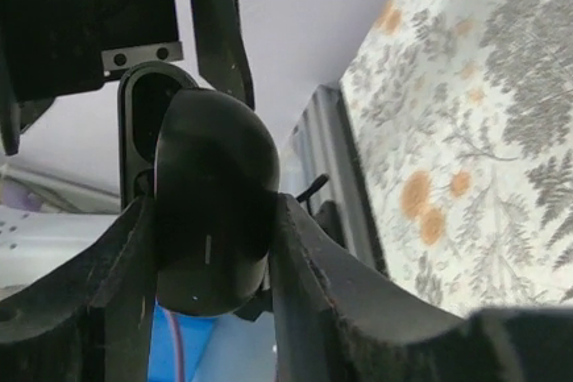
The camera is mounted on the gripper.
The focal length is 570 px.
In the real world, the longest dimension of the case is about fifty-five millimetres.
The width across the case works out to twenty-eight millimetres.
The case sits one hundred twenty-four millimetres from the camera.
